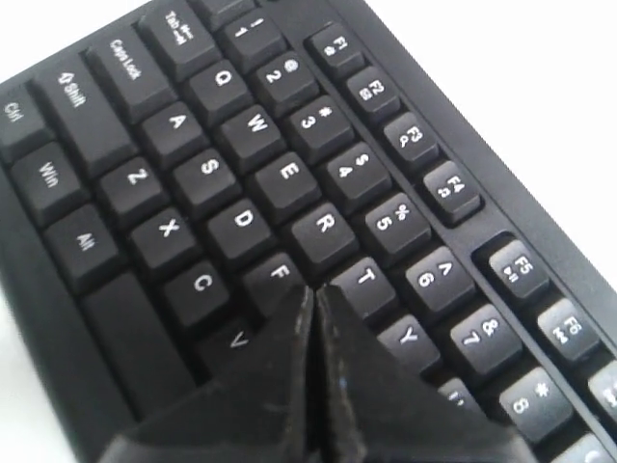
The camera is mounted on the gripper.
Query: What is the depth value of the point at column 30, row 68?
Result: 0.154 m
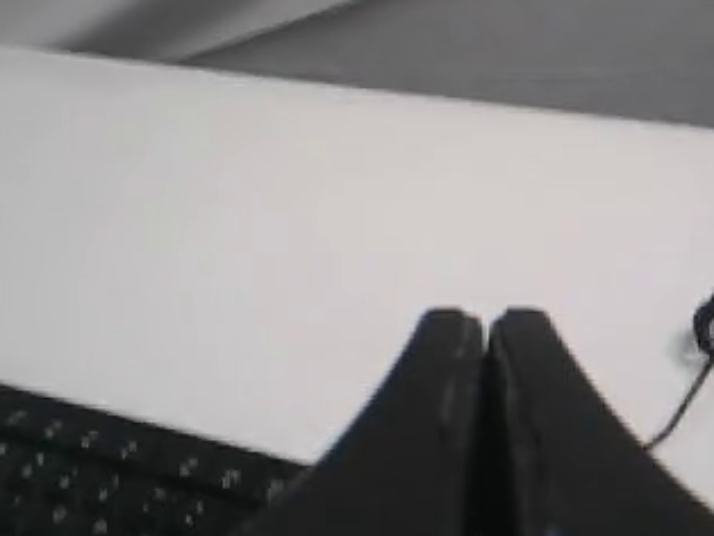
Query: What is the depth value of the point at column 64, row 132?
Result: 0.804 m
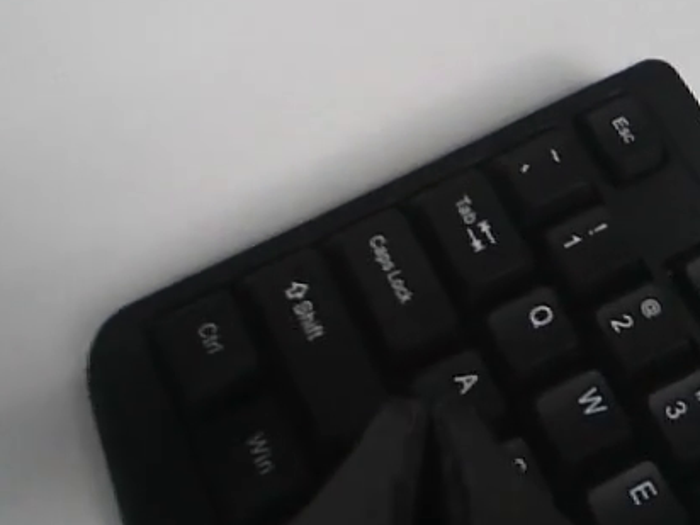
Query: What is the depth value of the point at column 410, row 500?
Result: 0.086 m
